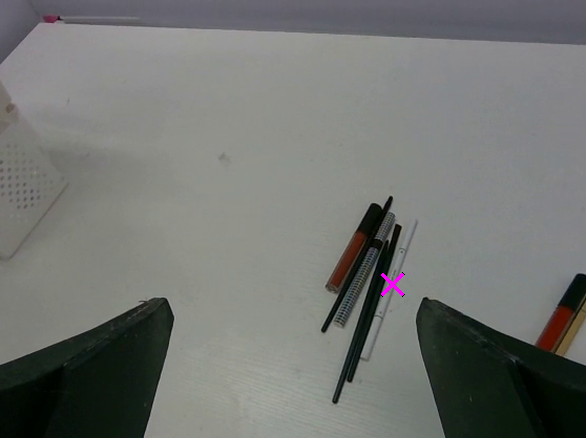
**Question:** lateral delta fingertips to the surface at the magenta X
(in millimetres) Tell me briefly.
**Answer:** That's 91 mm to the right.

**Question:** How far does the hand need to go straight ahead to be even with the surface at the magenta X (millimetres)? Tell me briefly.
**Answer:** Looks like 143 mm.

